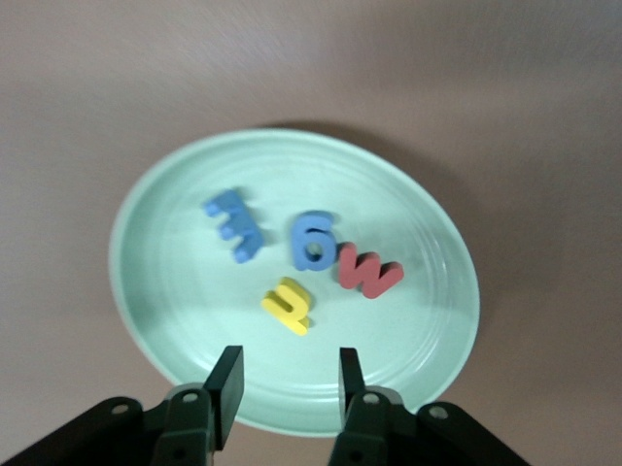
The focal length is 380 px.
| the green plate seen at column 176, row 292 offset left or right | 76 mm left |
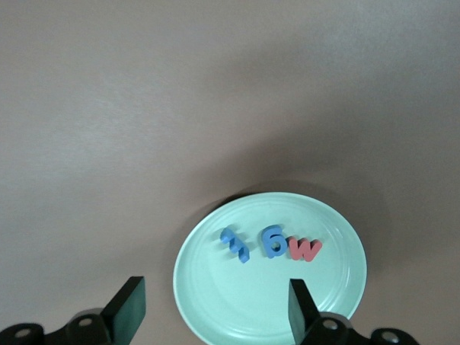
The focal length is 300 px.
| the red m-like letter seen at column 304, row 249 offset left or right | 82 mm right |
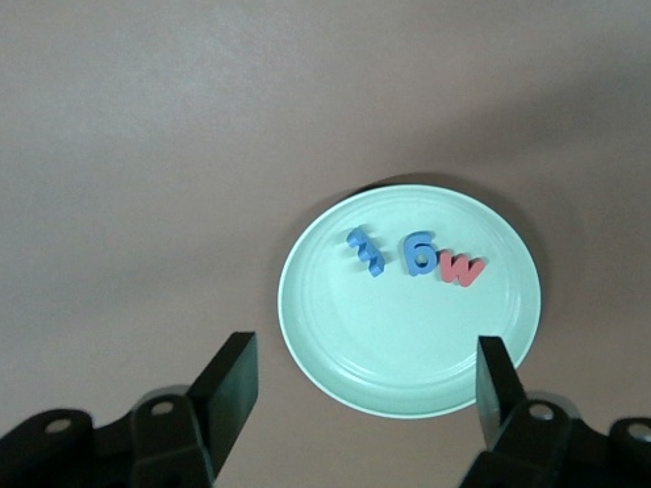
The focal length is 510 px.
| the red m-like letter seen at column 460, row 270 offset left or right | 58 mm right |
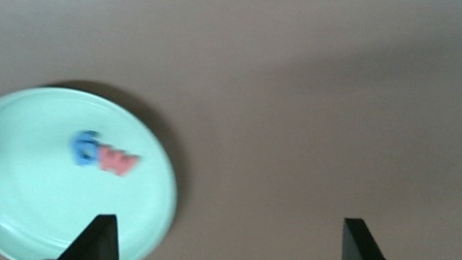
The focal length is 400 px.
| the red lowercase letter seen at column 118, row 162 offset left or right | 123 mm left |
